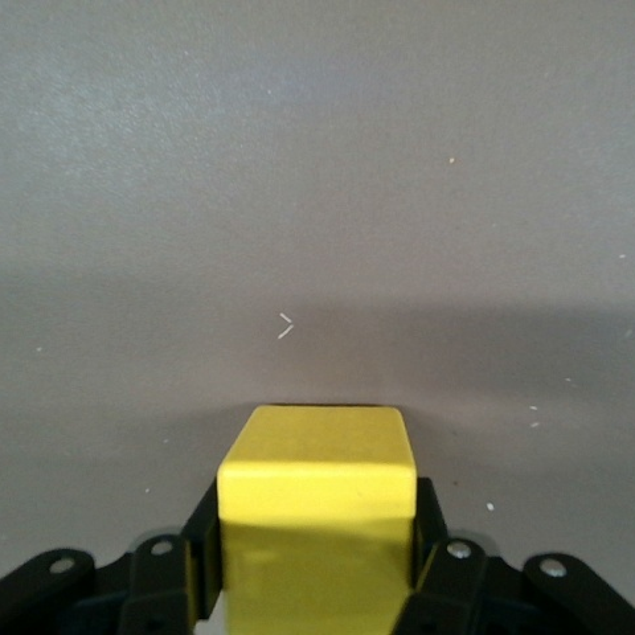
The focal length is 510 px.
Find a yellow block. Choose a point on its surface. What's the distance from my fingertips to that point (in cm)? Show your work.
Where the fingertips would meet: at (326, 505), depth ≈ 16.4 cm
Yellow block: at (314, 479), depth ≈ 12.6 cm
Ahead = object depth - fingertip depth = 12.6 - 16.4 = -3.8 cm
Right of the fingertips ≈ -0.1 cm
Down from the fingertips ≈ -2.0 cm
Straight-line distance = sqrt(ahead^2 + right^2 + down^2) = sqrt((-3.8)^2 + (-0.1)^2 + (-2.0)^2) = 4.3 cm
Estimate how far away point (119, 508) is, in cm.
18.3
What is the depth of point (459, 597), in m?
0.096
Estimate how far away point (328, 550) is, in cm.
12.8
